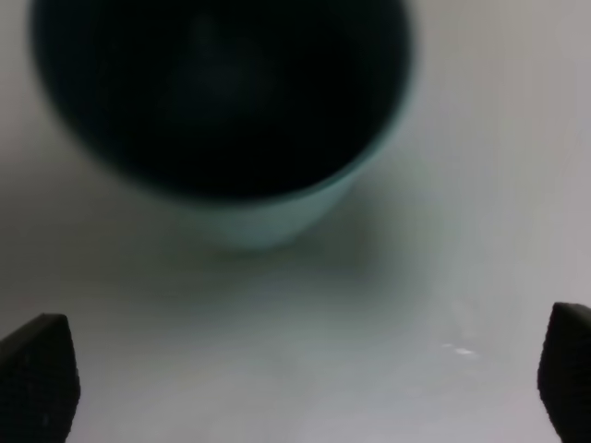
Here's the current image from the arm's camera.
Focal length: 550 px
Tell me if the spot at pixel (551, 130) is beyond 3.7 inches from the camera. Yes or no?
yes
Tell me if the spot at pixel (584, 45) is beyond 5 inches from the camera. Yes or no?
yes
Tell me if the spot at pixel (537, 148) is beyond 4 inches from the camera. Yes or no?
yes
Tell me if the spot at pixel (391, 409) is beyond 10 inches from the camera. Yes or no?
no
